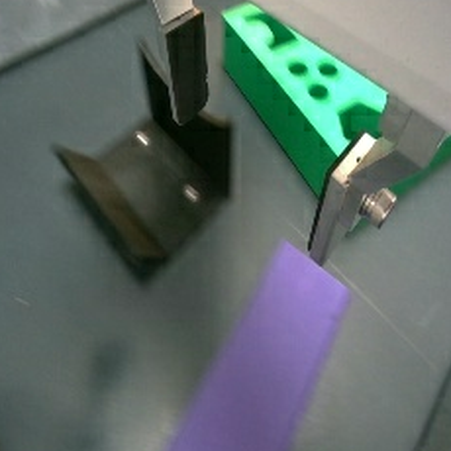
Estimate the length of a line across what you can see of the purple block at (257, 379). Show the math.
Actual size ~ 5.8 cm
Edges: (218, 358), (304, 404)
Size in pixels = sqrt((304 - 218)**2 + (404 - 358)**2) = 98 px
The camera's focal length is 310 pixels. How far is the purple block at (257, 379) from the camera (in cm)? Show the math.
Distance from the camera = focal length * actual size / size in pixels = 310 * 5.8 / 98 = 18.3 cm
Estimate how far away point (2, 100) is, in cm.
34.4
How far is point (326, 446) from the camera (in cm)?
21.0
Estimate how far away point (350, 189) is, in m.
0.113
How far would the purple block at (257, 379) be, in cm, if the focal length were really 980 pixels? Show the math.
Distance from the camera = focal length * actual size / size in pixels = 980 * 5.8 / 98 = 58.0 cm
